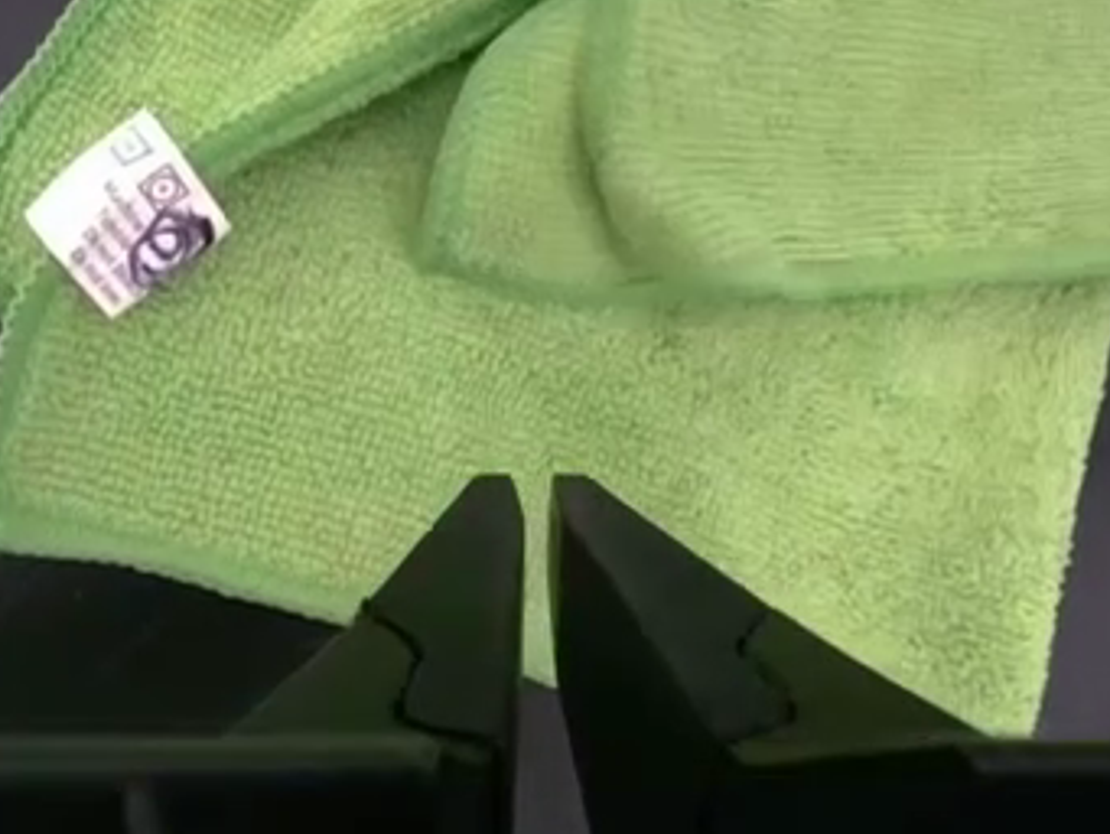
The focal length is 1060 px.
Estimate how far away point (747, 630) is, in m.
0.070
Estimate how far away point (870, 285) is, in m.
0.173
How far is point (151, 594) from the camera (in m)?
0.151
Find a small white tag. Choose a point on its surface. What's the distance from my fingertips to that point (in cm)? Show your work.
Where the fingertips would meet: pixel (539, 530), depth ≈ 11.0 cm
Small white tag: pixel (125, 216), depth ≈ 14.1 cm
Ahead = object depth - fingertip depth = 14.1 - 11.0 = 3.1 cm
Right of the fingertips ≈ -5.3 cm
Down from the fingertips ≈ -3.6 cm
Straight-line distance = sqrt(ahead^2 + right^2 + down^2) = sqrt(3.1^2 + (-5.3)^2 + (-3.6)^2) = 7.1 cm
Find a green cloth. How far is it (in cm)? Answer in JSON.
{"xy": [698, 249], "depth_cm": 16.1}
